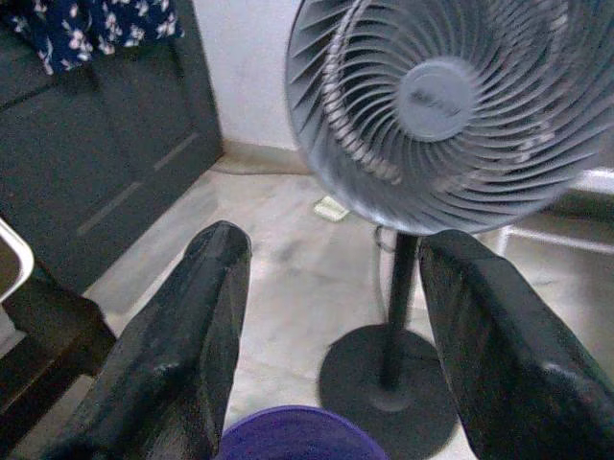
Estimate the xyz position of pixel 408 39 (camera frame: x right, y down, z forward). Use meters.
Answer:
(0.073, -0.135, 0.281)

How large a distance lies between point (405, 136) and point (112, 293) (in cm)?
95.1

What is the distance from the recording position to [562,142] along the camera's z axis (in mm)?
275

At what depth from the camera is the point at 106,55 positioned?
0.968 m

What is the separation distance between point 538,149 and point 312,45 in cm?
18.8

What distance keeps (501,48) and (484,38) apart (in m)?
0.013

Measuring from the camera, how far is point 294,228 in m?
1.164

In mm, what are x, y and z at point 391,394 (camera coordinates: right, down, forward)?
(167, 334, 767)

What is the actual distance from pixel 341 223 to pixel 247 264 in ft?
3.528

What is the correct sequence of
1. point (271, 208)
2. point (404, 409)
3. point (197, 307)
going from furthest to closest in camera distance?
point (271, 208) > point (404, 409) > point (197, 307)

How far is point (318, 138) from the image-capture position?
1.138 ft

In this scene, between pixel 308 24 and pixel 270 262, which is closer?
pixel 308 24

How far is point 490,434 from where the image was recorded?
0.067 meters

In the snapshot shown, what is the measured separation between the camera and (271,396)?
2.662ft

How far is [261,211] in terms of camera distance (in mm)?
1230

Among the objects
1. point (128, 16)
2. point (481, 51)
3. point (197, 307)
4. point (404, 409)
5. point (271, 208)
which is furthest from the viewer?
point (271, 208)

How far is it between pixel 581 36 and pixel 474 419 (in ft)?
0.899

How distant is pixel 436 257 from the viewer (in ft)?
0.299

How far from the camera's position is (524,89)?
0.884ft

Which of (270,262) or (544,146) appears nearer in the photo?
(544,146)

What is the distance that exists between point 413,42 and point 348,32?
5.0 cm

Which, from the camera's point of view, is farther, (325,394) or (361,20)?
(325,394)

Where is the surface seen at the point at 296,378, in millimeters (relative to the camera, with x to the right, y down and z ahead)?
(-23, 327, 832)
